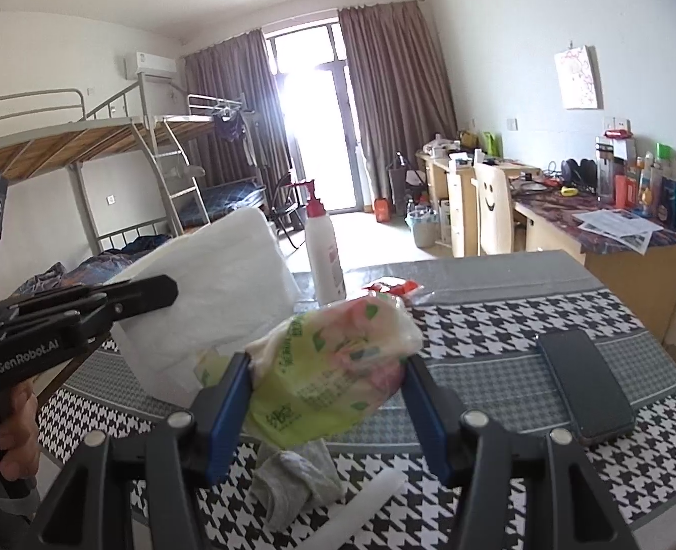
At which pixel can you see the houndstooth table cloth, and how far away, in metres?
(503, 320), 0.374 metres

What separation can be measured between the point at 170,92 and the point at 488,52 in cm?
370.7

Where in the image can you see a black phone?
(584, 385)

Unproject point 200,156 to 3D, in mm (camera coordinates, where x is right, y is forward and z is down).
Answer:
(-1890, 3775, -1646)

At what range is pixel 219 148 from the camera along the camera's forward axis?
12.197ft

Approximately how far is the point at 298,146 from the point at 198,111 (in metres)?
1.485

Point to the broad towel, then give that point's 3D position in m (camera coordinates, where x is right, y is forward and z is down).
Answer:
(220,284), at (-0.070, 0.176, 0.006)

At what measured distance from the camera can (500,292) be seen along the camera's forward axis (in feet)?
1.432

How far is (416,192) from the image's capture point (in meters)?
3.110

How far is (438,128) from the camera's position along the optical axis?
333.3 centimetres

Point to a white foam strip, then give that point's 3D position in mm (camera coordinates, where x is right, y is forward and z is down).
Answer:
[352, 517], at (12, 178, 180)

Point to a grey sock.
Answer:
[296,482]

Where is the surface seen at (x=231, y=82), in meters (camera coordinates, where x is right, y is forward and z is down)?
(-1.360, 3.309, -2.522)

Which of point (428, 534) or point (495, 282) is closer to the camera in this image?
point (428, 534)

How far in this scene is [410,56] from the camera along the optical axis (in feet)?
9.832

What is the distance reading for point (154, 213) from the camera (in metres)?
2.953

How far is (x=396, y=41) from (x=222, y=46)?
2.257 meters

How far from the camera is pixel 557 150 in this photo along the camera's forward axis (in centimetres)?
129.6

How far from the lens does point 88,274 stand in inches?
45.48

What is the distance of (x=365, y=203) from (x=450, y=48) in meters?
2.299

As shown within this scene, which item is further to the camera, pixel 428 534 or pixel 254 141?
pixel 254 141

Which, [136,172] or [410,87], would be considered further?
[410,87]
